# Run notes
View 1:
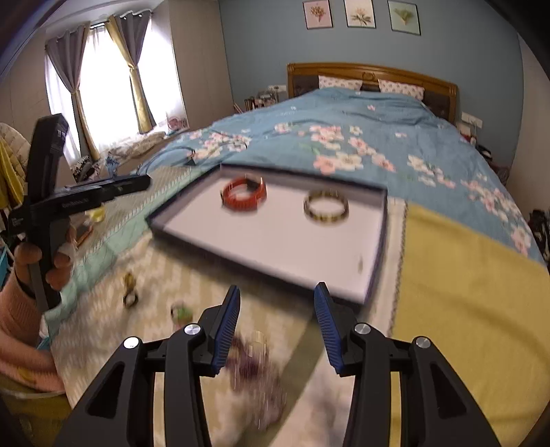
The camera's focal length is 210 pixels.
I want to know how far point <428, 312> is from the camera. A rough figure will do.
6 in
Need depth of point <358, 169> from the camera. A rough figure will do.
20 in
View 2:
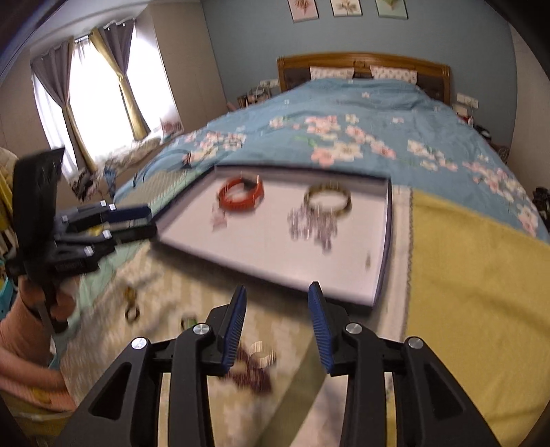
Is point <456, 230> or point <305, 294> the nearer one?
Point <305, 294>
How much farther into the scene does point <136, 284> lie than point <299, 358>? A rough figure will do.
3 in
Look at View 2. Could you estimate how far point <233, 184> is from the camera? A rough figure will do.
13 in
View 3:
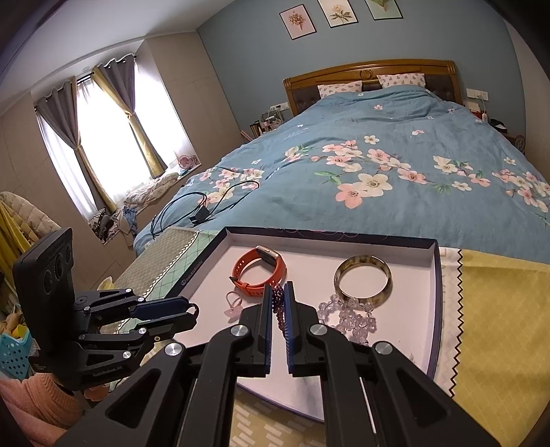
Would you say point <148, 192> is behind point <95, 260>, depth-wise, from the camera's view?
Yep
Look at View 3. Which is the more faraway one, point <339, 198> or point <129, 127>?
Point <129, 127>
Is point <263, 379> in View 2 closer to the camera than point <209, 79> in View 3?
Yep
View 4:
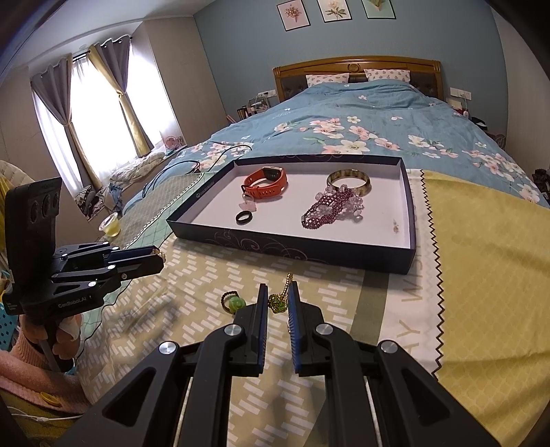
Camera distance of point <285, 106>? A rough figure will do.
57 in
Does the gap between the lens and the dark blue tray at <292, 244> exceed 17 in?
Nope
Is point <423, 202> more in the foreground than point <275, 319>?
Nope
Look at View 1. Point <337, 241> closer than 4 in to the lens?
Nope
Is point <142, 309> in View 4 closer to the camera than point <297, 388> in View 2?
Nope
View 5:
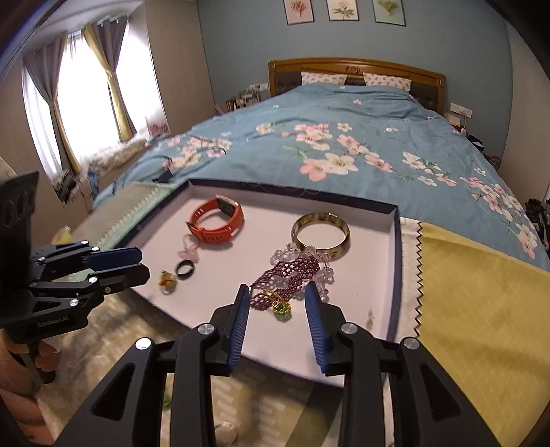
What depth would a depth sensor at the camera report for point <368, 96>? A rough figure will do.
50 in
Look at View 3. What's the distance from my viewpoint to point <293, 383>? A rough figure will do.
6 in
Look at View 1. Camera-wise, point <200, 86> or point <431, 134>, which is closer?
Point <431, 134>
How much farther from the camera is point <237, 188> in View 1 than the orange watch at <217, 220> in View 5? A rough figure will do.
3 in
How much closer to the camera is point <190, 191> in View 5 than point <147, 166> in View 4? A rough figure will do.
61 in
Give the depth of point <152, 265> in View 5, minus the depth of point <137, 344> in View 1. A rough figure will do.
6 in
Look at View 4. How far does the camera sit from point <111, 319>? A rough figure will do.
7 in
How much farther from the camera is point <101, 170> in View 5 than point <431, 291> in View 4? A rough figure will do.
52 in
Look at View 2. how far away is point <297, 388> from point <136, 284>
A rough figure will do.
9 in
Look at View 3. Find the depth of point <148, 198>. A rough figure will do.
73 in
